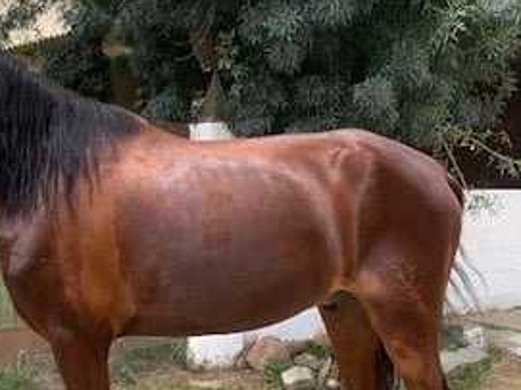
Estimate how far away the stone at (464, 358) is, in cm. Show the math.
Edge pixels: (441, 365), (486, 350)
Actual size ≈ 34.5 cm
Apparent size = √((486 − 441)² + (365 − 350)²) = 47 px
Focal length ≈ 850 px
Distance from the camera = focal length × actual size ÷ apparent size = 850 × 34.5 ÷ 47 = 623.9 cm
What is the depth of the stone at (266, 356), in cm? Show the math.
Edge pixels: (241, 353), (292, 353)
Actual size ≈ 36.6 cm
Apparent size = 292 − 241 = 51 px
Distance from the camera = focal length × actual size ÷ apparent size = 850 × 36.6 ÷ 51 = 610.0 cm
